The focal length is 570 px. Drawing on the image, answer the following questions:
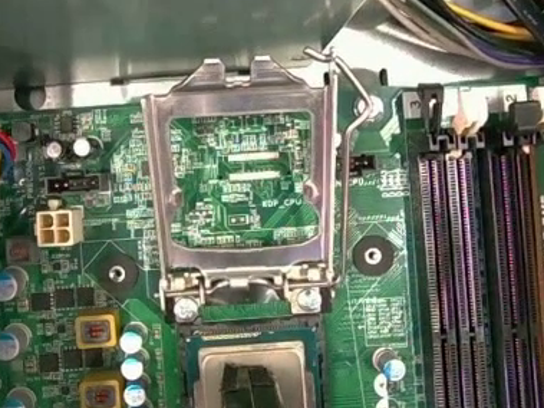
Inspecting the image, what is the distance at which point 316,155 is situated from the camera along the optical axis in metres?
0.15

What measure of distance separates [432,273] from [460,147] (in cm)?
3.8

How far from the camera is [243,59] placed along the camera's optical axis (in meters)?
0.16

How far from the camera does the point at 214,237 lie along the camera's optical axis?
0.17 metres

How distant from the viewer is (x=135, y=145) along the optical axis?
0.16 metres

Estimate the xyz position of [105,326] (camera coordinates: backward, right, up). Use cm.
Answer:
(-15.8, -4.7, -3.4)

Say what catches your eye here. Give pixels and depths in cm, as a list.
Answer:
- cpu (251, 357): 16.4 cm

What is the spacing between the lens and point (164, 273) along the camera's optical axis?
15.8 centimetres

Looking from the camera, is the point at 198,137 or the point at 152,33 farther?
the point at 198,137

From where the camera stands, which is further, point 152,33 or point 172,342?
point 172,342

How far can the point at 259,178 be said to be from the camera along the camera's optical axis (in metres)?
0.17

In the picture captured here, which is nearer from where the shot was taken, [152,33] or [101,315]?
[152,33]

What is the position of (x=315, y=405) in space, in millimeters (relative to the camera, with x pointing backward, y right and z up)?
(-168, 12, -58)

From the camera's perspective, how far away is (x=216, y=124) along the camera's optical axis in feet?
0.54

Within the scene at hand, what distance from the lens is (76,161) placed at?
16.1 centimetres

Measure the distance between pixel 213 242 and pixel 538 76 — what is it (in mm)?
107

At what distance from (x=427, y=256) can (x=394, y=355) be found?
0.03 metres
